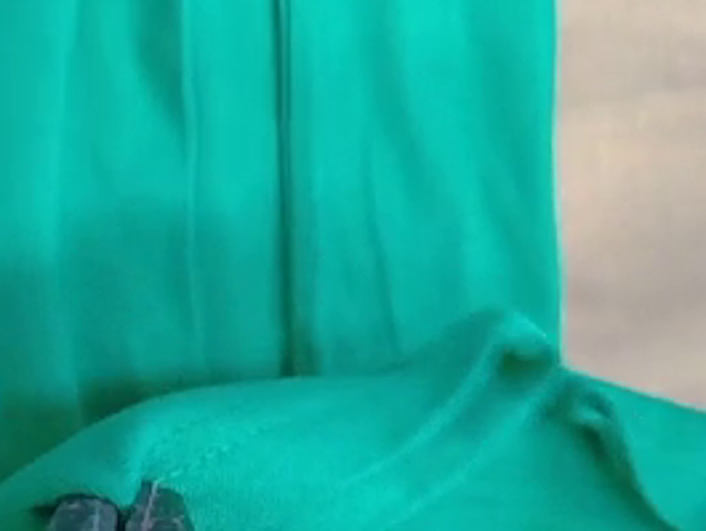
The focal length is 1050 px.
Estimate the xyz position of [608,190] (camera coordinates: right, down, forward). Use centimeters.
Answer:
(8.5, -2.4, 38.2)

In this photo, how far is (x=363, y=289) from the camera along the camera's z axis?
305 mm

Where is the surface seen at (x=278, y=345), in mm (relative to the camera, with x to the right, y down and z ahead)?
(-21, 22, 286)

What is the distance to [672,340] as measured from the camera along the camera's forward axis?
0.404m

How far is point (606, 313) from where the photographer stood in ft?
1.248

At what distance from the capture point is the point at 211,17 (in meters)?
0.277

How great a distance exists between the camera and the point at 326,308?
296mm

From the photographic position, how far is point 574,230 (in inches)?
14.56

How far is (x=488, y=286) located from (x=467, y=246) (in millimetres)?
15

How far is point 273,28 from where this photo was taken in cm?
29.0

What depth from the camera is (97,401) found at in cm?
25.0

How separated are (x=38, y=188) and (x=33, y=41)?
3.4 cm

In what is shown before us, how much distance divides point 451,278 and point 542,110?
6.5 cm

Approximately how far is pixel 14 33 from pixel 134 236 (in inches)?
2.18

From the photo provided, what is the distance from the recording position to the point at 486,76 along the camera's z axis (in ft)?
1.115

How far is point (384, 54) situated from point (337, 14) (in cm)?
2.0

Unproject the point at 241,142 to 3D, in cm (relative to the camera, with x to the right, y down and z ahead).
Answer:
(-3.0, -3.2, 28.1)
